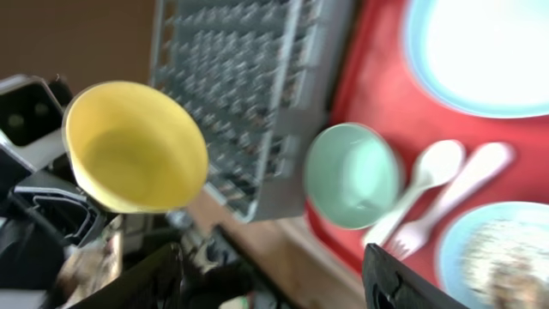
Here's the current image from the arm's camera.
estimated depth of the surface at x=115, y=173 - 16cm
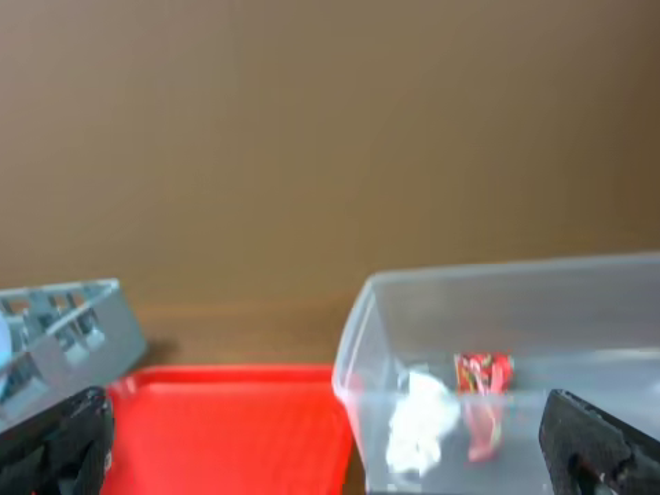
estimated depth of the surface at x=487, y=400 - 26cm
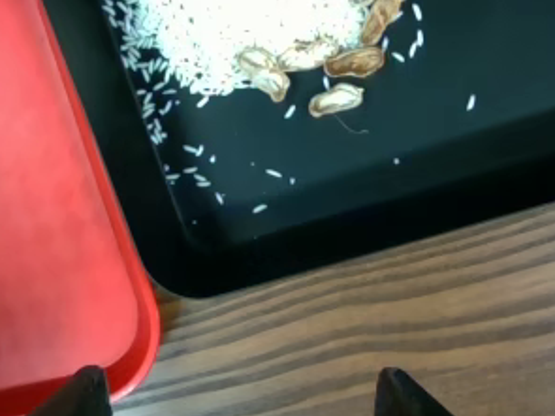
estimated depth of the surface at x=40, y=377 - 33cm
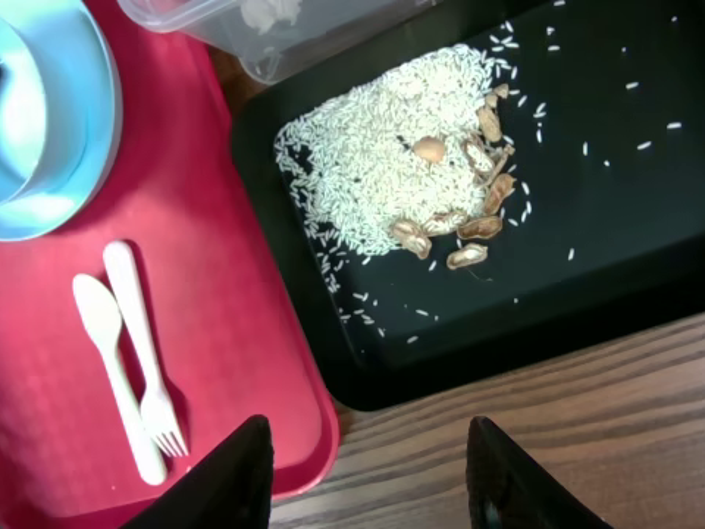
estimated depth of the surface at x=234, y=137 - 27cm
